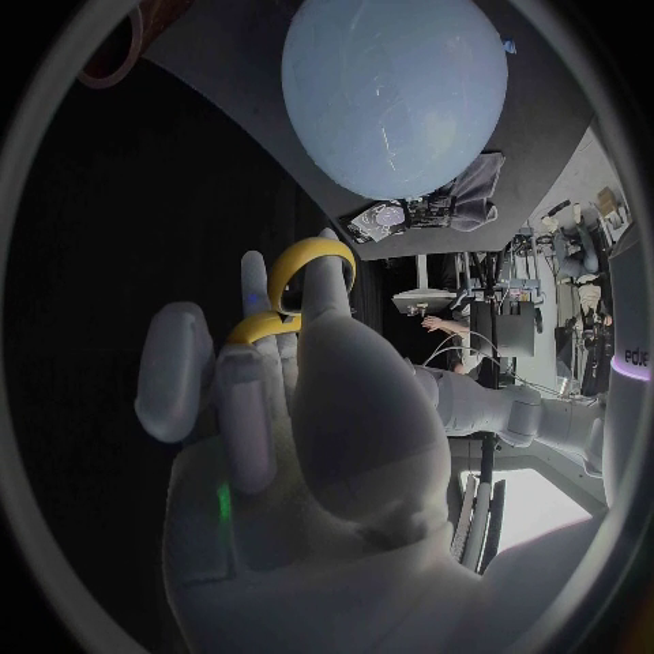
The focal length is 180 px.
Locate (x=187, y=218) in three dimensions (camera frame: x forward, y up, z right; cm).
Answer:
(41.1, 25.2, -39.3)

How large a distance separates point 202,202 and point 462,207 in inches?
29.22

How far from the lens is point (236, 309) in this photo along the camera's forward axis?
1.930ft

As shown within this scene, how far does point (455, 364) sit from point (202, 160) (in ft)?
6.869

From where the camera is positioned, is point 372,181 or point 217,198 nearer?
point 372,181

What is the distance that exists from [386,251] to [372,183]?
61.1 centimetres

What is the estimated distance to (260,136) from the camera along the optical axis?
9.30 inches

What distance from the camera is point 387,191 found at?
0.403ft

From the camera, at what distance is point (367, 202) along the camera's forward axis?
1.329 feet

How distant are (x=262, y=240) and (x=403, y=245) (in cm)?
55.4

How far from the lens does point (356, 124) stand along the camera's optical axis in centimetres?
8.0

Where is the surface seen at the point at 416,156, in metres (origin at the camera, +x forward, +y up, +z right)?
(0.085, 0.084, 0.058)

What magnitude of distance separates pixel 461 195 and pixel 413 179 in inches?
14.95

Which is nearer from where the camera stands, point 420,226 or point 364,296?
point 420,226

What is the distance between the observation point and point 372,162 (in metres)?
0.100

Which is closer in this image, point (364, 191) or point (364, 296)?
point (364, 191)

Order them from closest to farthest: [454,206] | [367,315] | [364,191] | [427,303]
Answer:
[364,191]
[454,206]
[427,303]
[367,315]

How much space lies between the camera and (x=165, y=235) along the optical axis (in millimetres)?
359

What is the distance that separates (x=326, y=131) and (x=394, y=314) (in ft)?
10.283

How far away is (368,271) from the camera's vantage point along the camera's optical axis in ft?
7.093

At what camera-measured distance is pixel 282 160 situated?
0.955ft

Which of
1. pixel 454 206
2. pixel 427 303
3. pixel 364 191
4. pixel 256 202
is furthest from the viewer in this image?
pixel 427 303

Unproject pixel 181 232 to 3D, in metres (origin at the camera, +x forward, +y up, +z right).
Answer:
(0.402, 0.214, -0.398)
